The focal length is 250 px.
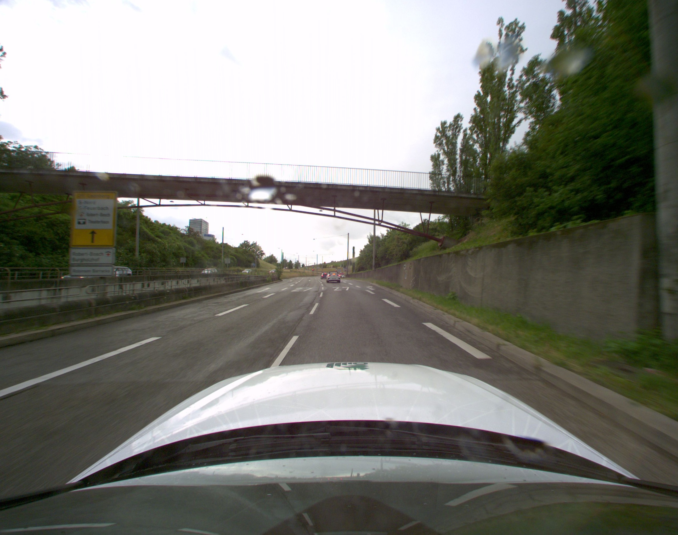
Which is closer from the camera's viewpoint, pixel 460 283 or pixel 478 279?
pixel 478 279

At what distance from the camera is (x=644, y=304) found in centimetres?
374

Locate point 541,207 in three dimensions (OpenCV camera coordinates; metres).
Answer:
(5.54, -1.63, 7.12)

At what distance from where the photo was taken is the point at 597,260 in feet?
14.3

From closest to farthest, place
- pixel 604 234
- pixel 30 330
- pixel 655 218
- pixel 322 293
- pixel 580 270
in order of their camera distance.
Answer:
1. pixel 655 218
2. pixel 604 234
3. pixel 580 270
4. pixel 30 330
5. pixel 322 293

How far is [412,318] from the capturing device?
25.5 ft

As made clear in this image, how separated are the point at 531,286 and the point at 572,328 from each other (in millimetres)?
1371

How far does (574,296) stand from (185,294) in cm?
1533

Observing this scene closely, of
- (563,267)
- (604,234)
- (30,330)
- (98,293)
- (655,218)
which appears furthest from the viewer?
(98,293)

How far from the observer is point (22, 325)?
6.32 m

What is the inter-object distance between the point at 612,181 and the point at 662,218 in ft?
10.8

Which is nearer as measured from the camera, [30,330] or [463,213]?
[30,330]

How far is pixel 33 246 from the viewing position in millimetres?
22493

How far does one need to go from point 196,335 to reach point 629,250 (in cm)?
849

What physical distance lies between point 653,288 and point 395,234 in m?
29.9

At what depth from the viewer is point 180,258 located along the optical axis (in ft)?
148

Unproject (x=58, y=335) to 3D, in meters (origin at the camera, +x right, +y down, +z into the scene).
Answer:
(-7.38, 1.77, 6.56)

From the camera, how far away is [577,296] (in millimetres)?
4700

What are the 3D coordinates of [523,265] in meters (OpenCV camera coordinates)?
(4.48, -0.02, 6.34)

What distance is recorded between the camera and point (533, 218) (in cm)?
810

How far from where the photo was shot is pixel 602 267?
4.28m

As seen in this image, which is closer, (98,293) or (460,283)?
(460,283)

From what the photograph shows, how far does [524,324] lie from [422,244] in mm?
19985
